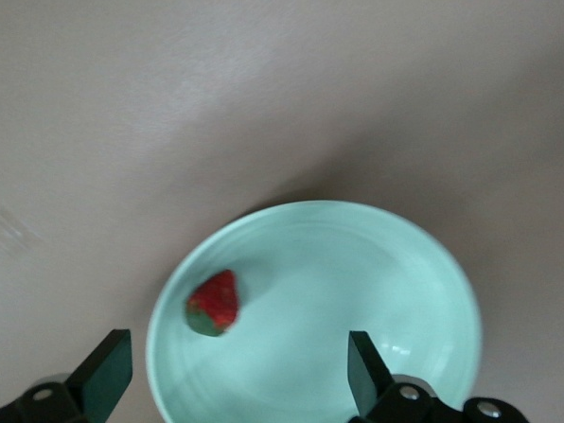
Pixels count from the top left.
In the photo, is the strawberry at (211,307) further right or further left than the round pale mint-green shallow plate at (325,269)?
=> left
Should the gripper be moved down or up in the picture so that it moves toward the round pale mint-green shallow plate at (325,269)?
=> up
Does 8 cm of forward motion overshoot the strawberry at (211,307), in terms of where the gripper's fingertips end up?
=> Yes
